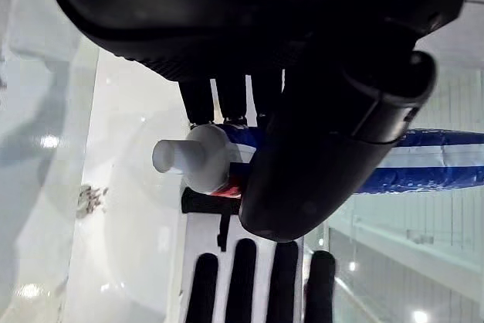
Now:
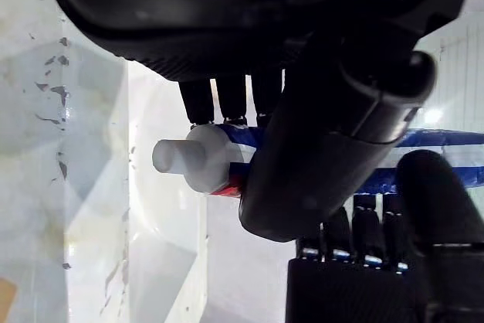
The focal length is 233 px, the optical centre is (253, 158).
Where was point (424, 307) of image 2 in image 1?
on the gripper
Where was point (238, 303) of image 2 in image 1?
out of view
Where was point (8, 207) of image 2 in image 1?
out of view
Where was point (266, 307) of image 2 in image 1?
out of view
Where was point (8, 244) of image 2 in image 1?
out of view
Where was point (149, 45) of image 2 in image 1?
on the gripper
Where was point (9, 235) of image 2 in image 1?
out of view
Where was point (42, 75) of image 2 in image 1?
out of view
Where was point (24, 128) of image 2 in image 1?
out of view
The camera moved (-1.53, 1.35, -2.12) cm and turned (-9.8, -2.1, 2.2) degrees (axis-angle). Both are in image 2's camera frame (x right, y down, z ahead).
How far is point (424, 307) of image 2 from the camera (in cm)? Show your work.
In image 1: it moves with the camera, so can't triangulate
Depth ~ 5.9 cm
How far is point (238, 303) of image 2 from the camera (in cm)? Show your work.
In image 1: out of view, so can't triangulate
Depth ~ 64.7 cm
